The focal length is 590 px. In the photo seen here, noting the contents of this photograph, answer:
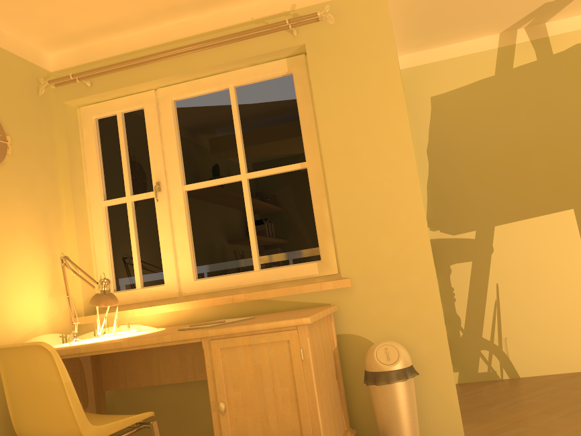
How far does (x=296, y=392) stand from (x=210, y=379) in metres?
0.36

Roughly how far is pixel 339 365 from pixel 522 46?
8.98ft

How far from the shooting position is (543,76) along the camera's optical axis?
165 inches

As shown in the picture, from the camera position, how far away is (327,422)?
2.53 meters

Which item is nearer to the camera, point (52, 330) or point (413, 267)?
point (413, 267)

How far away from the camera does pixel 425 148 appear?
14.3ft

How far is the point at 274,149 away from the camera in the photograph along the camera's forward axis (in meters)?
3.32

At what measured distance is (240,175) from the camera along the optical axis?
3341mm

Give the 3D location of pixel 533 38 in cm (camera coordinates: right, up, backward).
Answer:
(172, 127, -423)

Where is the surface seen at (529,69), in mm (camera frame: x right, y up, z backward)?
(1692, 1050, -4227)

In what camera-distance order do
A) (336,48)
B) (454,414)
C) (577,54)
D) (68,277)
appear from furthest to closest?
1. (577,54)
2. (68,277)
3. (336,48)
4. (454,414)

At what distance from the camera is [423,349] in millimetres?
2916

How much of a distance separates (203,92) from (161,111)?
0.92 feet

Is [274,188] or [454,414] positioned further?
[274,188]

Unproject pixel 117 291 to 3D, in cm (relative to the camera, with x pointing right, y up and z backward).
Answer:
(-102, -43, -349)

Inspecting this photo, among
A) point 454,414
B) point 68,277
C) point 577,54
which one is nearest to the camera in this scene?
point 454,414

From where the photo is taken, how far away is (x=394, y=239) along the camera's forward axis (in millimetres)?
2983

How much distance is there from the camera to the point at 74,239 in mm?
3407

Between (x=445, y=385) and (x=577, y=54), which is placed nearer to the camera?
(x=445, y=385)

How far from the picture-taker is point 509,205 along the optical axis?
420 centimetres

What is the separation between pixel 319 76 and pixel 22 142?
163 centimetres

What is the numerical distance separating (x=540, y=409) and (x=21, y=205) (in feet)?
9.69

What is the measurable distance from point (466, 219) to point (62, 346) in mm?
2812
